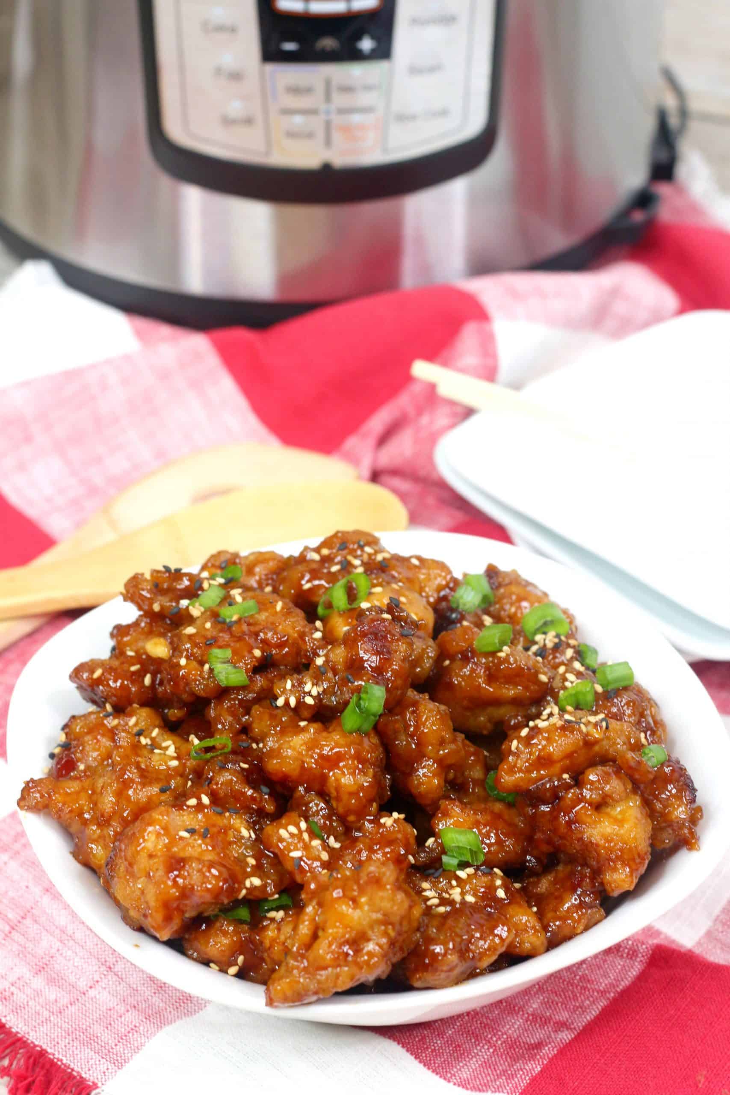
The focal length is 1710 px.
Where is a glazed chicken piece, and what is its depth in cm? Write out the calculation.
Pixel: (186, 867)
Edges: (105, 880), (274, 856)
Size in the image = sqrt((274 - 105)^2 + (880 - 856)^2) = 171 px
Actual size: about 4.8 cm
Distance = focal length * actual size / size in the image = 1710 * 4.8 / 171 = 48.0 cm
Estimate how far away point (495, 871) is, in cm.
50.4
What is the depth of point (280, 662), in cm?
55.1
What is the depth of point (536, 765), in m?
0.51
